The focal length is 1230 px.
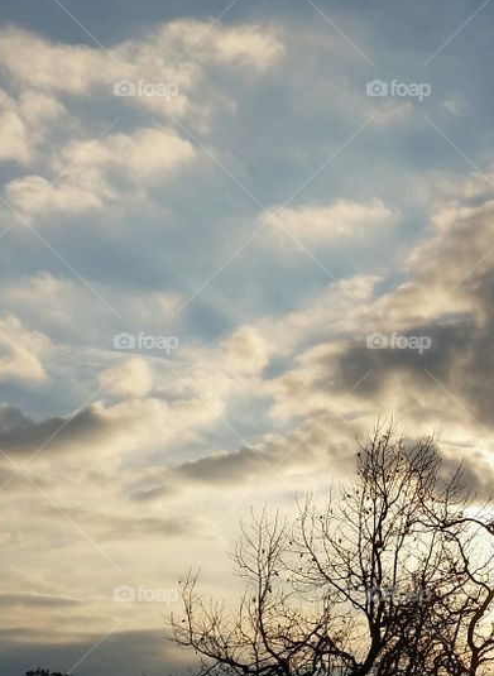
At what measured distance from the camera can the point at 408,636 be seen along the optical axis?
13702mm

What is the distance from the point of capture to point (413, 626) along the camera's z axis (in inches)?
541

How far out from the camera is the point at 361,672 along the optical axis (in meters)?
13.7

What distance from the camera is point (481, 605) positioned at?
13.8 metres
